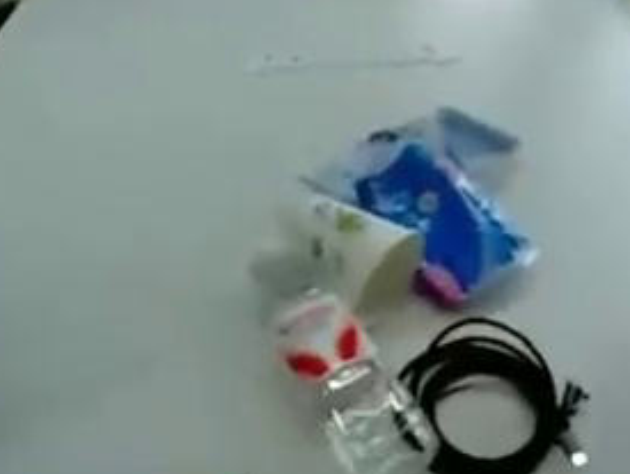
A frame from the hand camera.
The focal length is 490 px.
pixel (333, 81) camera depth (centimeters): 56.6
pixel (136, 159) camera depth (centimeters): 45.5
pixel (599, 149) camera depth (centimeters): 51.9
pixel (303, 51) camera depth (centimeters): 61.7
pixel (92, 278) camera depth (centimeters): 35.9
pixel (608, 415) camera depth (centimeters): 28.6
